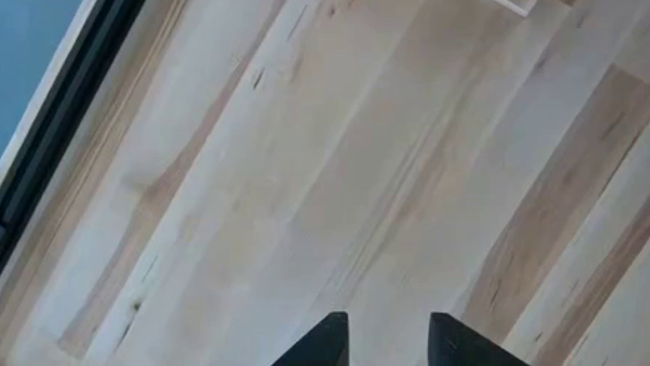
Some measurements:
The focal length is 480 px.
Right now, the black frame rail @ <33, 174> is 369 millimeters from the gripper tips.
